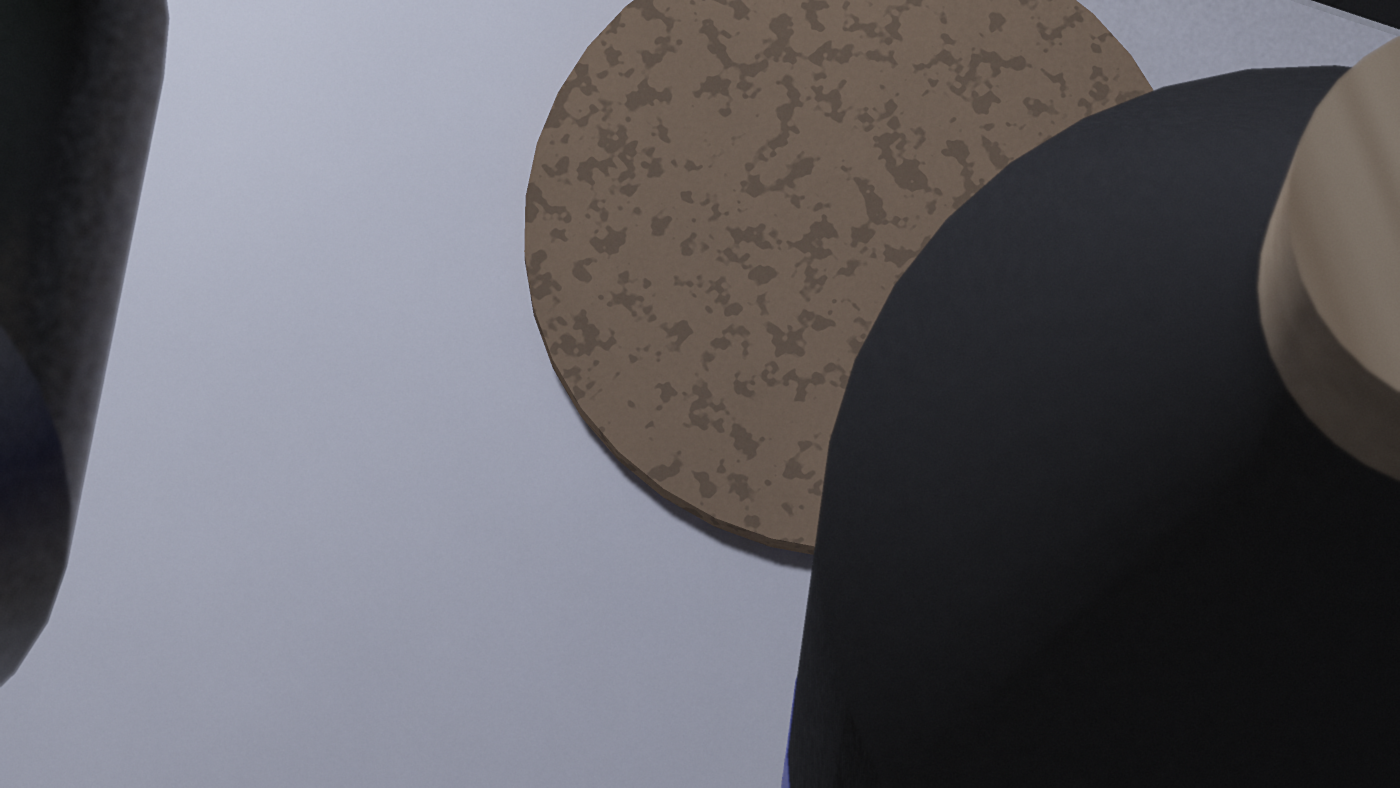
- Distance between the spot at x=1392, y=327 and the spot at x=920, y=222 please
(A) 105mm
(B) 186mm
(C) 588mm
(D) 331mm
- D
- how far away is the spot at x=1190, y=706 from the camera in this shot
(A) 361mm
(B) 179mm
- A
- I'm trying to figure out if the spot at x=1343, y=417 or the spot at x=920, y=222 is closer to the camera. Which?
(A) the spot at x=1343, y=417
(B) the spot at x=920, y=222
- A
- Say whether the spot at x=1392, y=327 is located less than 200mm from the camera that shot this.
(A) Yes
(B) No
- B
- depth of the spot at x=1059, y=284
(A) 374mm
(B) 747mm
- A
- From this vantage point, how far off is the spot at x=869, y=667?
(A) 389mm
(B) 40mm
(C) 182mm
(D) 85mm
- A
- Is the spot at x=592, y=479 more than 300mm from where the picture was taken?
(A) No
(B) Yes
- B
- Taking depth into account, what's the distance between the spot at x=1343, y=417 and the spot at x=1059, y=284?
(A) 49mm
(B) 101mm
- A
